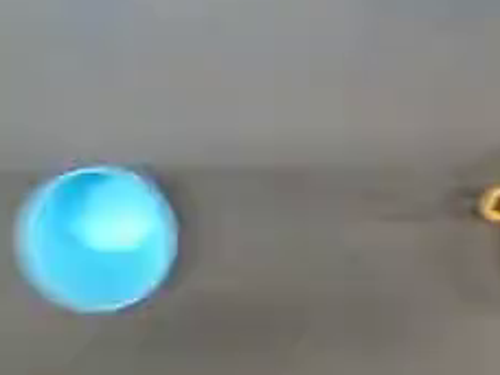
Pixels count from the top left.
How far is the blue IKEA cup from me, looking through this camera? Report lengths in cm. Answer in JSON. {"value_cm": 51.0}
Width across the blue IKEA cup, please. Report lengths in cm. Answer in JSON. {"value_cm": 8.4}
